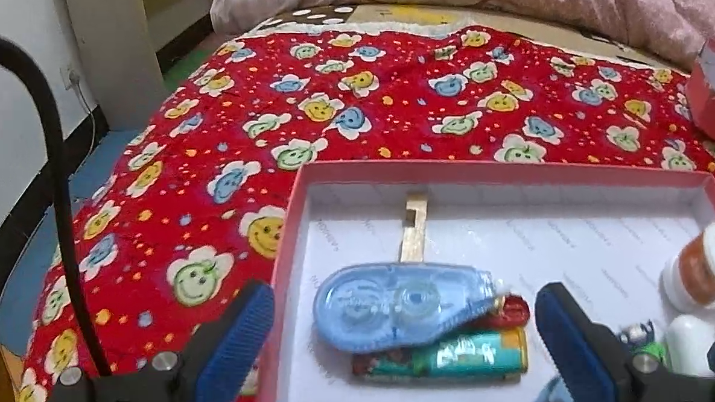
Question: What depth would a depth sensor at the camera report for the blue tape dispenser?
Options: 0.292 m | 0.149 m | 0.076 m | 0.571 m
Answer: 0.149 m

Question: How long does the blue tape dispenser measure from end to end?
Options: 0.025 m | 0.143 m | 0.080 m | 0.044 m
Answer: 0.080 m

